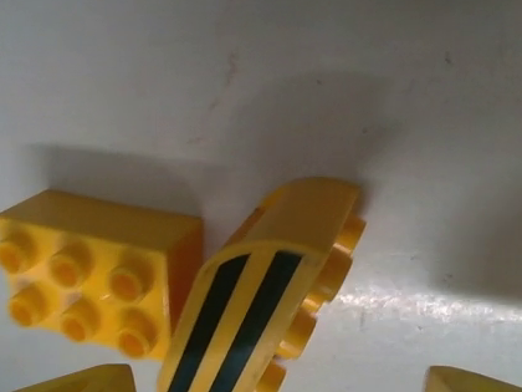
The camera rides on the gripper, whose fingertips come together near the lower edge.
gap between jaw tips and the striped yellow-and-black lego near (245, 321)?
Answer:
1.6 centimetres
gap between jaw tips and the plain yellow lego near (96, 271)?
Answer:
5.2 centimetres
